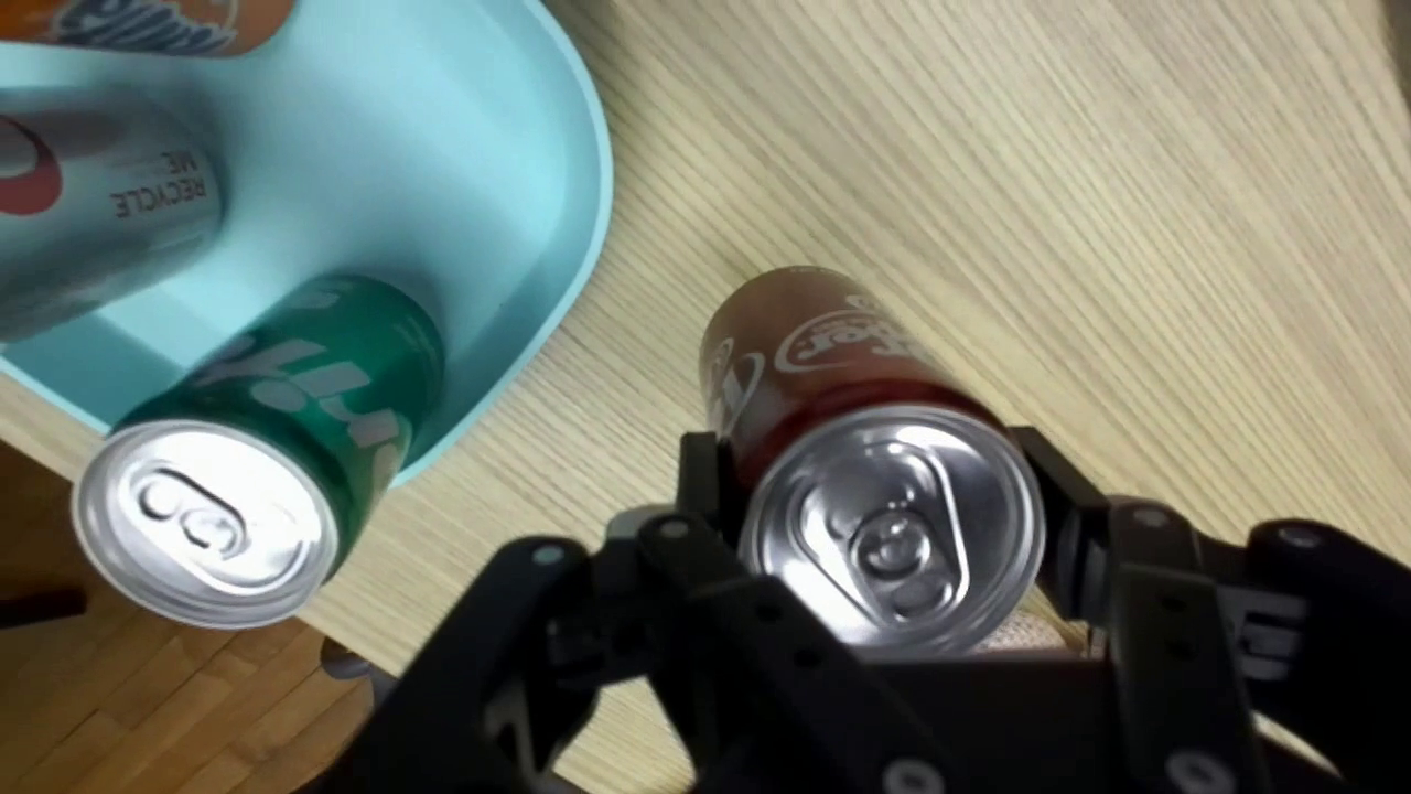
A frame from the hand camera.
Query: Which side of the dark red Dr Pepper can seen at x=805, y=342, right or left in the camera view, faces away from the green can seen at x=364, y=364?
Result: right
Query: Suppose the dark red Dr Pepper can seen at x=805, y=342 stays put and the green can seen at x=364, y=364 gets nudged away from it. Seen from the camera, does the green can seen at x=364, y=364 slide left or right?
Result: left
